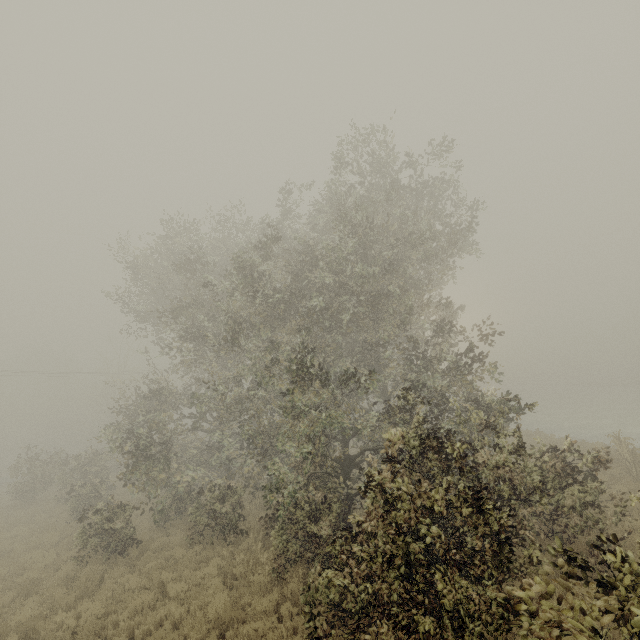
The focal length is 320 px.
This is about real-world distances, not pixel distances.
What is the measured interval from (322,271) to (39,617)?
1330 centimetres

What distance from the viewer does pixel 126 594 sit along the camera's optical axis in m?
9.87

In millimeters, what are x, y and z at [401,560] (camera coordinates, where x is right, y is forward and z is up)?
(1225, 4809, -3614)

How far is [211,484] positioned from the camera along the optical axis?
46.7 feet

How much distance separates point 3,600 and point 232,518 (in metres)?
7.27

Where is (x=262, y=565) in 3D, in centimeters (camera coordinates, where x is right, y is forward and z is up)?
(-195, 1083, -831)

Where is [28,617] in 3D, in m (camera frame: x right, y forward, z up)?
(-8.16, 8.96, -8.33)

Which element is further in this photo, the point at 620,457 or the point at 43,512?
the point at 43,512

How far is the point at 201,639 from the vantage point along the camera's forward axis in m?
7.88

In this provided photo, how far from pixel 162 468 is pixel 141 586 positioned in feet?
13.3

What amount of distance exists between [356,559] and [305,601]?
1.55 metres

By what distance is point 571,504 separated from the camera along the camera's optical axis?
855cm

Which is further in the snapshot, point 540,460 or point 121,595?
point 121,595

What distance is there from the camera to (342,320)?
12.0 meters

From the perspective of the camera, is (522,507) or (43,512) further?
(43,512)

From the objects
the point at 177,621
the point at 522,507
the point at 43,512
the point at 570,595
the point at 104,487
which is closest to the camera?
the point at 570,595

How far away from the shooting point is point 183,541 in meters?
13.0

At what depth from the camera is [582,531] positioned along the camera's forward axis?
8555mm

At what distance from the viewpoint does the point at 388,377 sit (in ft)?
44.2

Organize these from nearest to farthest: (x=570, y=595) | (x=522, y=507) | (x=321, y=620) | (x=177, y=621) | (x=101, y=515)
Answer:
(x=570, y=595) < (x=321, y=620) < (x=177, y=621) < (x=522, y=507) < (x=101, y=515)

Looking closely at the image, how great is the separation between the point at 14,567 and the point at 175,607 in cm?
888

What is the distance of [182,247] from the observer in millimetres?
18500
